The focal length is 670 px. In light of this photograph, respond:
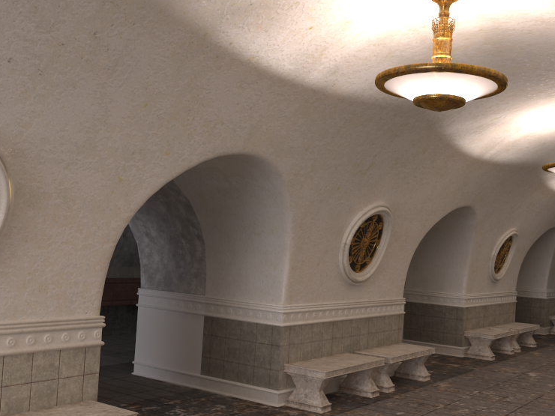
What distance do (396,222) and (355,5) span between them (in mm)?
4983

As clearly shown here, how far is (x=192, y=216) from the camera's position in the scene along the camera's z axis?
8.79 meters

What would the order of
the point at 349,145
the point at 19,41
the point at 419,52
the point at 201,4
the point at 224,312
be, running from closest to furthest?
1. the point at 19,41
2. the point at 201,4
3. the point at 419,52
4. the point at 349,145
5. the point at 224,312

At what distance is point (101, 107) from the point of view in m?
5.22

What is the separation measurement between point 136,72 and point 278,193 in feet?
9.23

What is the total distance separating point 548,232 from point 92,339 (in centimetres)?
1408

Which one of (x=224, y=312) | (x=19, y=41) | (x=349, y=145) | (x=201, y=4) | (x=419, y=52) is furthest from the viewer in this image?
(x=224, y=312)

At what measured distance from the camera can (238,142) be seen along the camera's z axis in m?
6.50

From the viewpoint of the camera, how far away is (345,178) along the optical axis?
8.21m

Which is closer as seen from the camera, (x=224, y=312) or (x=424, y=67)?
(x=424, y=67)

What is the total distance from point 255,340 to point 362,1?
4.55 m

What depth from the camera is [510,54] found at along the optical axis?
21.7 feet

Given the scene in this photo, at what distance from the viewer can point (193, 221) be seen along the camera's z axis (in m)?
8.84

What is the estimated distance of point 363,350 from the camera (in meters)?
9.58

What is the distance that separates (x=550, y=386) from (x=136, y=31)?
8.52 metres

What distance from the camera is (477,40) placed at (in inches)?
247

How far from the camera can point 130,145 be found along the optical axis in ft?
18.5

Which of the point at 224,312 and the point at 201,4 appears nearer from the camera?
the point at 201,4

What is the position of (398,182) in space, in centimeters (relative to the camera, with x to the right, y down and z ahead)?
(169, -36, 921)

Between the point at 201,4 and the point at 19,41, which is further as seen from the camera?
the point at 201,4

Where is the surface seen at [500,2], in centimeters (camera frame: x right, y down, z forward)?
(180, -165, 532)

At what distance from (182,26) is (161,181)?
1576mm

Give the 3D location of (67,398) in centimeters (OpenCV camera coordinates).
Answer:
(-177, 161, 566)
